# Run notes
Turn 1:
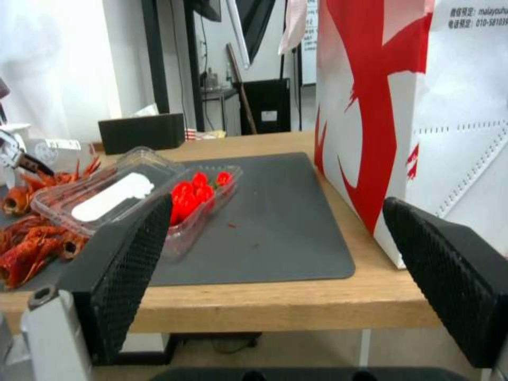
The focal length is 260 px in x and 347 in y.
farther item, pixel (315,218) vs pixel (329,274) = pixel (315,218)
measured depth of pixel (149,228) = 0.099 meters
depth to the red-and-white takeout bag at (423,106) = 0.227 meters
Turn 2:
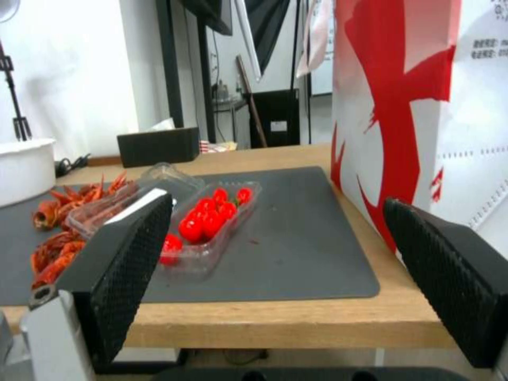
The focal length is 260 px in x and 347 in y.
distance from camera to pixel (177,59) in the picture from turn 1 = 1.280 meters
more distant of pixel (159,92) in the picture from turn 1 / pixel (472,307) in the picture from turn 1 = pixel (159,92) in the picture from turn 1
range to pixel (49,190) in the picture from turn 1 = 0.327 meters
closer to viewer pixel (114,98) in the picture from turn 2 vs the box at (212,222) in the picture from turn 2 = the box at (212,222) in the picture from turn 2
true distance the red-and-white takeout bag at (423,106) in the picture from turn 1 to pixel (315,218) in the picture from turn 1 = 0.161 meters
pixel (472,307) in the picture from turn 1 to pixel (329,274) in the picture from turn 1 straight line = 0.182 meters
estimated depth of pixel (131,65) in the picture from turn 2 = 0.865 meters
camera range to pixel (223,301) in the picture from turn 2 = 0.263 meters
